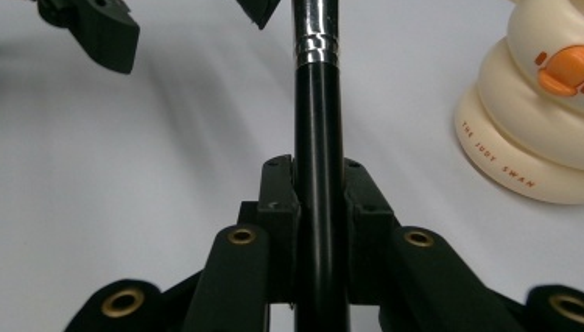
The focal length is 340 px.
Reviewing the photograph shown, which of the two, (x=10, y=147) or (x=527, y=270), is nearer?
(x=527, y=270)

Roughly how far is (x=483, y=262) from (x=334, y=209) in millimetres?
148

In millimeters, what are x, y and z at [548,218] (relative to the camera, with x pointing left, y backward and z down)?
(-151, -205, 31)

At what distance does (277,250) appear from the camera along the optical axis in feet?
0.246

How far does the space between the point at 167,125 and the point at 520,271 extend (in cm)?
23.5

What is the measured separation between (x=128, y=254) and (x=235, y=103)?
128 mm

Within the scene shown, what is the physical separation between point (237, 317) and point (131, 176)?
19.2 cm

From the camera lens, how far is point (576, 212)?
208 millimetres

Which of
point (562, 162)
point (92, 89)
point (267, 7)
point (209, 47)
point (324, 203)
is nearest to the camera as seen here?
point (324, 203)

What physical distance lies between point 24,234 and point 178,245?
3.64 inches

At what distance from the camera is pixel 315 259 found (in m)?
0.079

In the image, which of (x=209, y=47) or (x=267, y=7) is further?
(x=209, y=47)

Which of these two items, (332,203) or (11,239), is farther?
(11,239)

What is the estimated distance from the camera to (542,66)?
158 mm

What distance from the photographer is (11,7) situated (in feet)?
1.064

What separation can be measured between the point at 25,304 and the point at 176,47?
0.217 meters

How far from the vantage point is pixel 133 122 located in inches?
9.50

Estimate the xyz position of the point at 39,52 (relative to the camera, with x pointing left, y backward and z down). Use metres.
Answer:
(0.224, -0.286, -0.101)

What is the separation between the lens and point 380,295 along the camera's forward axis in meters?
0.076

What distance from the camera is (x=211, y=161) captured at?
22.3 cm

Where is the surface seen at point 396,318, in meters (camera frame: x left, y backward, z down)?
(-0.020, -0.067, 0.030)

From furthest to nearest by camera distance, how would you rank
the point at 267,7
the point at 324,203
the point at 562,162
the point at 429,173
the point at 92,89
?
the point at 92,89
the point at 429,173
the point at 562,162
the point at 267,7
the point at 324,203

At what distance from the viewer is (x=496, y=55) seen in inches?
7.75
